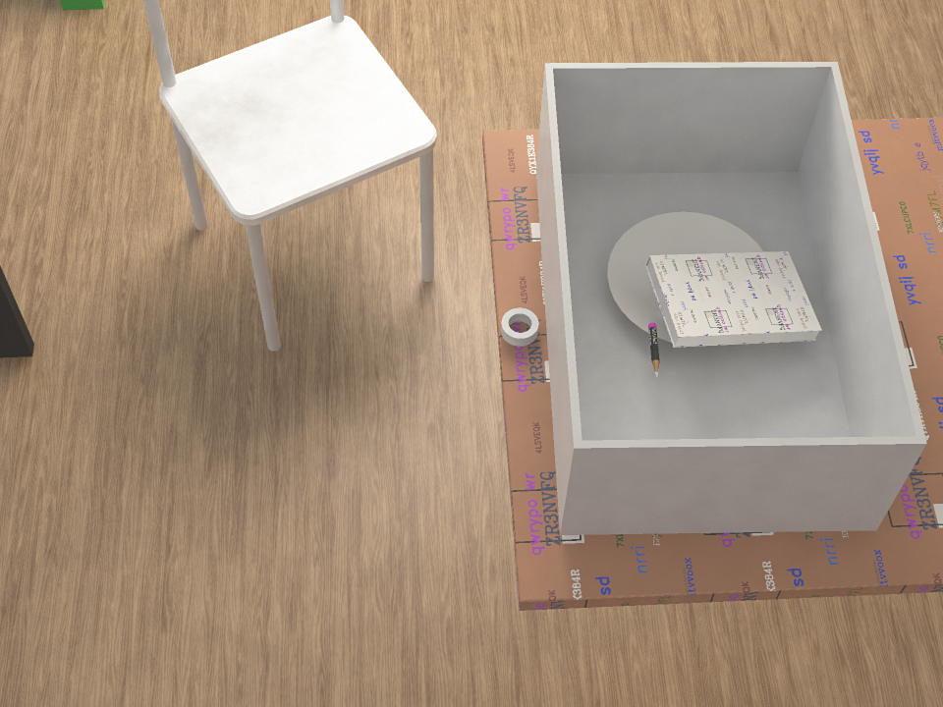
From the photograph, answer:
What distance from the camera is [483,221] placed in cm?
324.0

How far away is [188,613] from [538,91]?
1.55m

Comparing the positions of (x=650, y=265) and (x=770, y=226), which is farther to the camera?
(x=770, y=226)

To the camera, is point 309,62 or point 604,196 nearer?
point 604,196

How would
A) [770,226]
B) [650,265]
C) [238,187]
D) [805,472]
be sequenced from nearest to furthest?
1. [805,472]
2. [650,265]
3. [770,226]
4. [238,187]

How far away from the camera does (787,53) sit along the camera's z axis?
11.669ft

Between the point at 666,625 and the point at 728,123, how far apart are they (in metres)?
1.10

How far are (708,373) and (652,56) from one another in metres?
1.83

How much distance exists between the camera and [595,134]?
2.02 m

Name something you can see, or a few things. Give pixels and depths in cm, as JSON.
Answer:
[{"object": "book", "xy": [732, 299], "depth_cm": 188.6}]

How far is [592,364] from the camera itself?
1900 millimetres

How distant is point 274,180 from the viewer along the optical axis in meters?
2.70

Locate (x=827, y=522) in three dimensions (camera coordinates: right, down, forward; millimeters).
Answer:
(443, 211, 1752)

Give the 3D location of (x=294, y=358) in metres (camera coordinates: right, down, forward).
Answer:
(-0.381, 0.012, 3.022)

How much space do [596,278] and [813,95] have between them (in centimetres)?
39.4

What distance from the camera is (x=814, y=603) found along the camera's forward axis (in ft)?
8.96

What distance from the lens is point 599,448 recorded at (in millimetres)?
1580

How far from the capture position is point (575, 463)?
160.9cm
